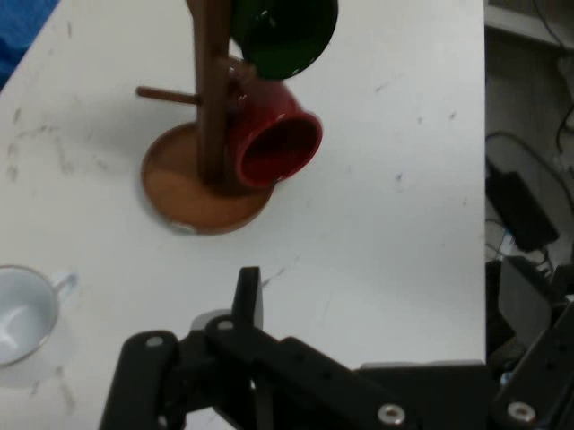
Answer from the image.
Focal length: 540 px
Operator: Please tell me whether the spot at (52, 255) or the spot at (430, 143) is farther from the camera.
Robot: the spot at (430, 143)
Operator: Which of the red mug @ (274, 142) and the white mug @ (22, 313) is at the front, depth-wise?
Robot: the white mug
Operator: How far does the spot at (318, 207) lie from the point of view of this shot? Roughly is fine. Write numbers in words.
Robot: six hundred thirteen millimetres
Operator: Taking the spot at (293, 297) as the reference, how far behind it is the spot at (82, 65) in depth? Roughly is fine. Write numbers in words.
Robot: one hundred twelve millimetres
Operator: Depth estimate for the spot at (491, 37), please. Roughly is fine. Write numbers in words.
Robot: one thousand six hundred eleven millimetres
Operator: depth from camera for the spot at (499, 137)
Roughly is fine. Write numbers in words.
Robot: one thousand four hundred fifty-two millimetres
